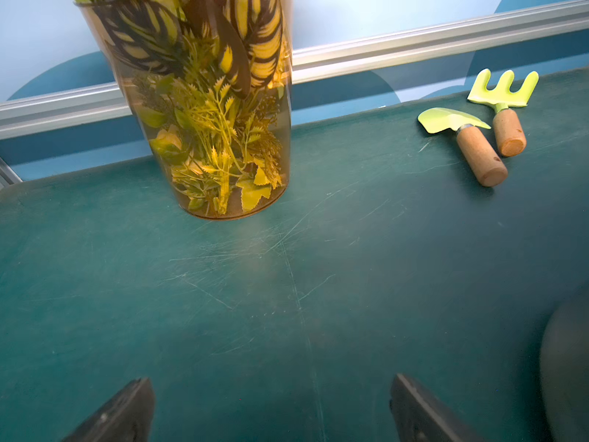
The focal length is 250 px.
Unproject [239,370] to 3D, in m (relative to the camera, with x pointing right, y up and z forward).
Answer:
(-0.036, -0.090, 0.155)

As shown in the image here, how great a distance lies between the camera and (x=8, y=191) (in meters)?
0.288

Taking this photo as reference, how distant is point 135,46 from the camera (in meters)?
0.141

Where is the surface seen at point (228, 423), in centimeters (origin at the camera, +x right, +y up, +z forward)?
(-3.9, -10.9, 13.7)

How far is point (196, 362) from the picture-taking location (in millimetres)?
158

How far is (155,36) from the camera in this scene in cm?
13.8

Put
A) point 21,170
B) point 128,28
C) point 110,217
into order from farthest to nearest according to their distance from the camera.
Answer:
1. point 21,170
2. point 110,217
3. point 128,28

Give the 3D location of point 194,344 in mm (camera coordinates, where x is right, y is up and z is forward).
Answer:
(-71, -81, 166)

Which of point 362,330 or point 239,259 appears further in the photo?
point 239,259

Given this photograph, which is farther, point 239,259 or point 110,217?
point 110,217

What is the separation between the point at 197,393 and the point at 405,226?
0.205 metres

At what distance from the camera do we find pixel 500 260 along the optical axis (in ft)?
0.680

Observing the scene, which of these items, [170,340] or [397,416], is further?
[170,340]

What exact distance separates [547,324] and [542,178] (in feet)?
0.534

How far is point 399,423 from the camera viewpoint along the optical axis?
88 mm

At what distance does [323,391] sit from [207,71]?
7.90 inches

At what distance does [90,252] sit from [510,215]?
1.283 ft

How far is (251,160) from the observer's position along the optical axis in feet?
0.705

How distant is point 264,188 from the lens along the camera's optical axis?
0.239 metres

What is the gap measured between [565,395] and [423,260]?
0.097 metres

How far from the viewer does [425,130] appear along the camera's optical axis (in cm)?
33.5

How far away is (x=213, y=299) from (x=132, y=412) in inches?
4.60

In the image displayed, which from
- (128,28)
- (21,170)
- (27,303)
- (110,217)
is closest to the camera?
(128,28)
